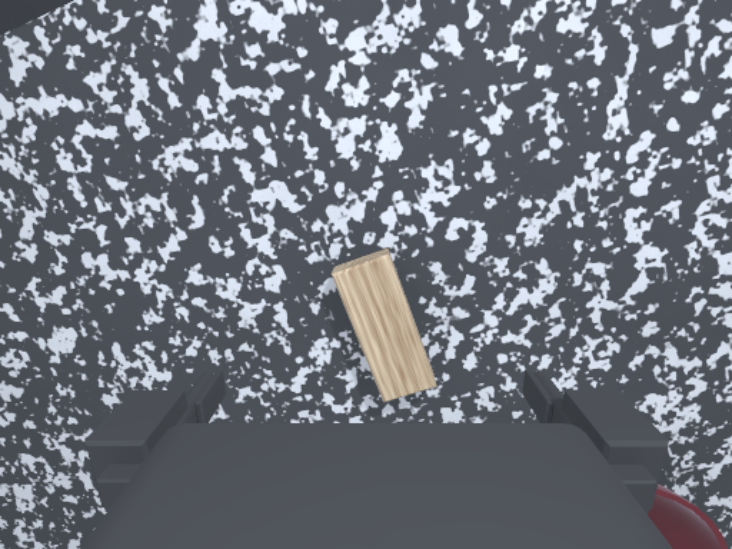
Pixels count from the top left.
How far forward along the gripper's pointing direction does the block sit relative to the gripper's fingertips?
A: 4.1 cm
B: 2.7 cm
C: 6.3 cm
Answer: C
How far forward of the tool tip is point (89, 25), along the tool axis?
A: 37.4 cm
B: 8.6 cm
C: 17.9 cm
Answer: B
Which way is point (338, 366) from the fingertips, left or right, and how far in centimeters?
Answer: left: 2.0 cm
